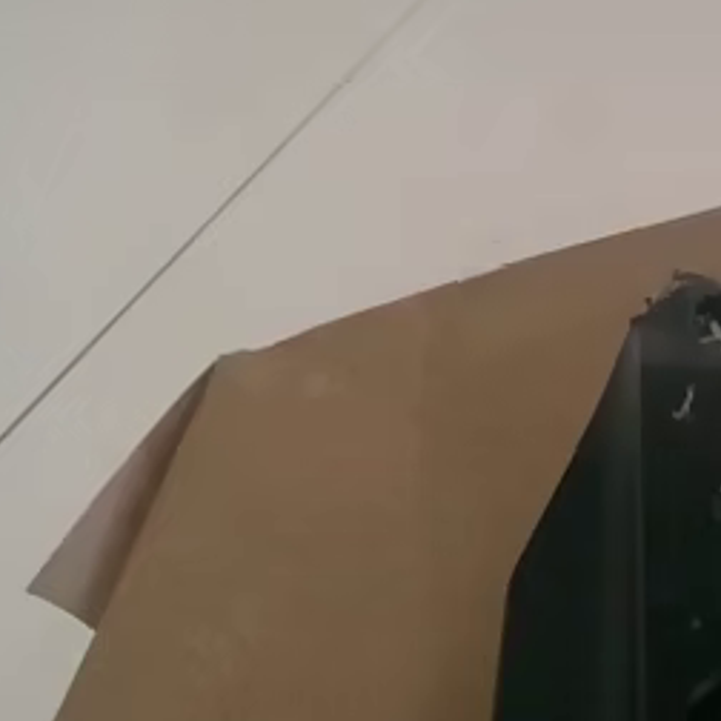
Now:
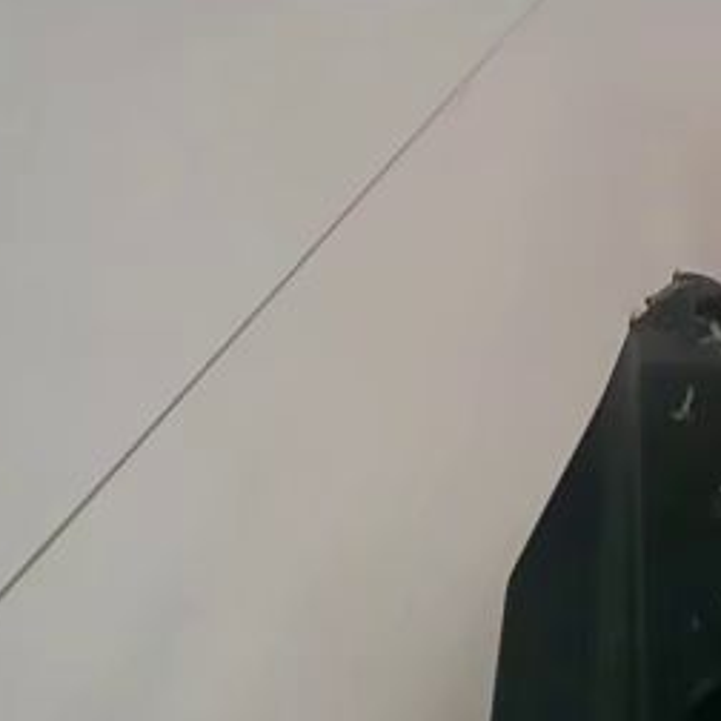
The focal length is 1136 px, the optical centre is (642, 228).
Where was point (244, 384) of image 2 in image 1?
[116, 383]
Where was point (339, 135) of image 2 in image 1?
[218, 138]
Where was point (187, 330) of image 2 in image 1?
[60, 330]
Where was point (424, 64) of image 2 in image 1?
[307, 67]
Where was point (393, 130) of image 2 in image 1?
[273, 133]
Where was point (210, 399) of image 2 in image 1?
[81, 397]
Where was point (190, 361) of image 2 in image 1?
[62, 361]
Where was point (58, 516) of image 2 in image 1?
out of view
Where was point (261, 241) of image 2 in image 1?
[137, 243]
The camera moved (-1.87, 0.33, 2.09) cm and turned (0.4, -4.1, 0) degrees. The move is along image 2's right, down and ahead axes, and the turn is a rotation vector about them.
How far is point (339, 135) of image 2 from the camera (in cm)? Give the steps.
Match in image 1: (218, 138)
Lens distortion: small
Without the rotation = (218, 138) rotated by (-0.4, 4.1, 0) degrees = (309, 148)
Parallax in x = 309 − 339 = -30 px
Pixels from centre = 309 − 642 = -333 px
Depth = (focal length × move right − pixels from centre × move ahead) / parallax = (1136 × (-1.87) − (-333) × 2.09) / (-30) = (-2124.32 − (-695.97)) / (-30) = -1428.35 / (-30) = 47.6 cm
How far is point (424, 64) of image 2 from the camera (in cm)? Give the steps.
Match in image 1: (307, 67)
Lens distortion: small
Without the rotation = (307, 67) rotated by (-0.4, 4.1, 0) degrees = (394, 78)
Parallax in x = 394 − 424 = -30 px
Pixels from centre = 394 − 642 = -248 px
Depth = (focal length × move right − pixels from centre × move ahead) / parallax = (1136 × (-1.87) − (-248) × 2.09) / (-30) = (-2124.32 − (-518.32)) / (-30) = -1606 / (-30) = 53.5 cm
